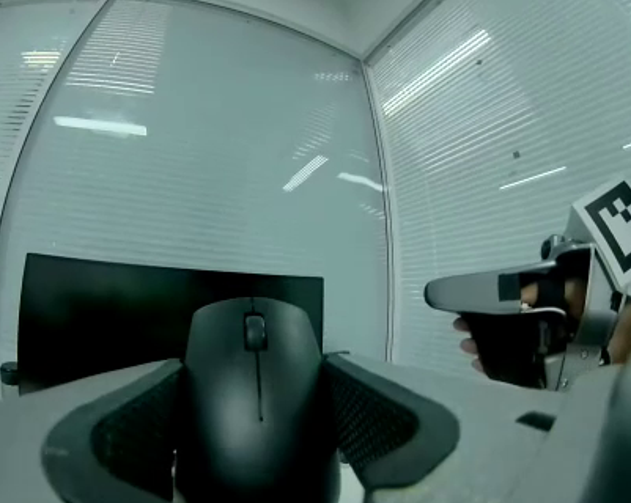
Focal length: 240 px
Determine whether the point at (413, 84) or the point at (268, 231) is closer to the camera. the point at (268, 231)
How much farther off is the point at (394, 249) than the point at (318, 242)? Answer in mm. 174 mm
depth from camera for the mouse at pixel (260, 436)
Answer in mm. 83 mm
